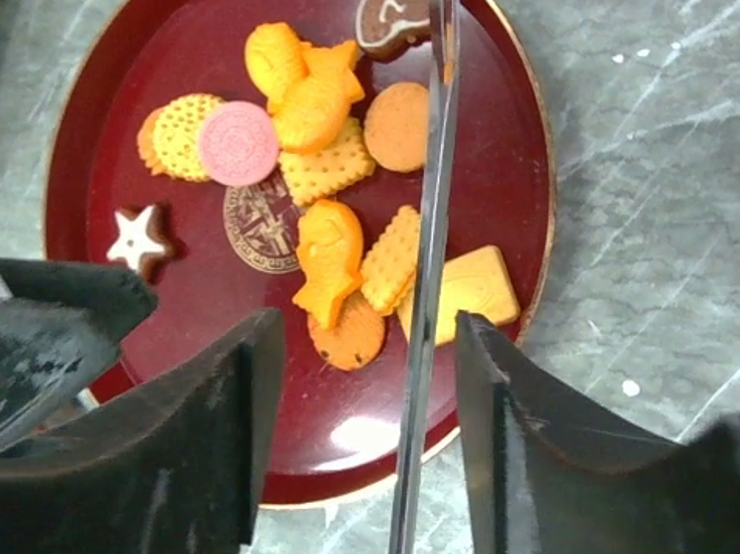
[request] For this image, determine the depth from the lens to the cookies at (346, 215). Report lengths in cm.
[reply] 33.0 cm
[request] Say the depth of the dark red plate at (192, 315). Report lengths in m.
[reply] 0.389 m
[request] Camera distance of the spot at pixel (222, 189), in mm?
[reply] 380 mm
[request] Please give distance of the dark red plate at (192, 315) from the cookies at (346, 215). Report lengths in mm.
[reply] 119 mm
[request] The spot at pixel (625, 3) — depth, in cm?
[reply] 29.1 cm
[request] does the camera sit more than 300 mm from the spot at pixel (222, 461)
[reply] No
